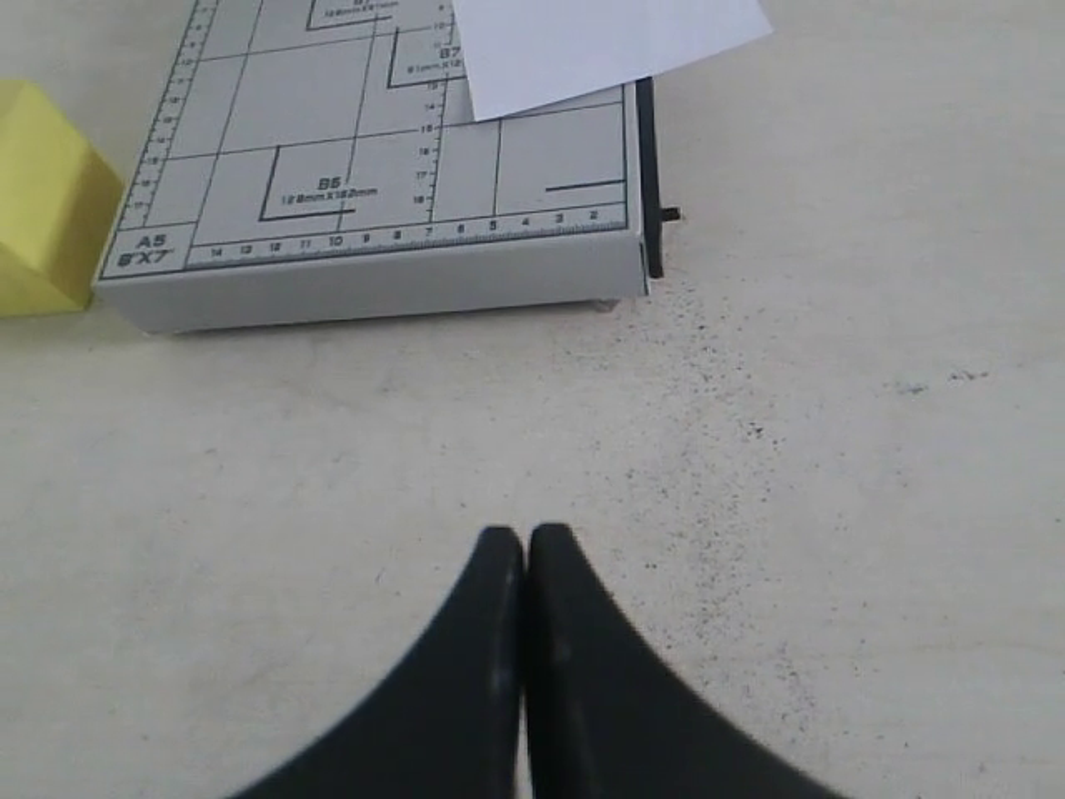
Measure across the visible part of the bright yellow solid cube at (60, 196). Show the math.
Physical size ~ 7.3 cm
Edge pixels: (60, 112), (60, 310)
Size in the image = 310 - 112 = 198 px
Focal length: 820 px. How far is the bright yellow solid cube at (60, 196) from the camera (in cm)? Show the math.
Distance from the camera = focal length * physical size / size in the image = 820 * 7.3 / 198 = 30.2 cm
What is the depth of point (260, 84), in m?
0.301
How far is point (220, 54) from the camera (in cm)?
31.4
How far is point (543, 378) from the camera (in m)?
0.260
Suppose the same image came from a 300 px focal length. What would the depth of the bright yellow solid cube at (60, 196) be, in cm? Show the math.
Distance from the camera = focal length * physical size / size in the image = 300 * 7.3 / 198 = 11.1 cm
